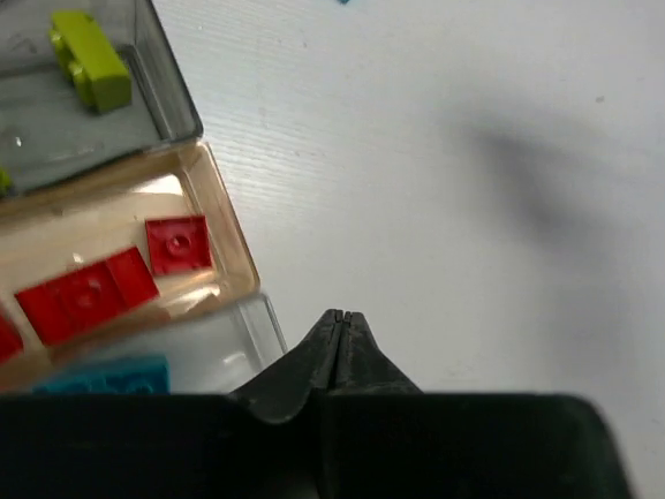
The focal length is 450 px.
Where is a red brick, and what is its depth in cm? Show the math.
Pixel: (179, 243)
Edge pixels: (149, 249), (207, 240)
Span in pixels = √((207 − 149)² + (249 − 240)²) = 59 px
True span ≈ 3.1 cm
Depth = focal length × true span / span in pixels = 450 × 3.1 / 59 = 23.6 cm
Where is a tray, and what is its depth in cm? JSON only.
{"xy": [236, 237], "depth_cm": 22.7}
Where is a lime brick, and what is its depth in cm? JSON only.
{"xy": [90, 61], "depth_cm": 20.5}
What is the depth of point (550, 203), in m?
0.42
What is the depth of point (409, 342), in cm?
35.7
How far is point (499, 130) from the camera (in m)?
0.39
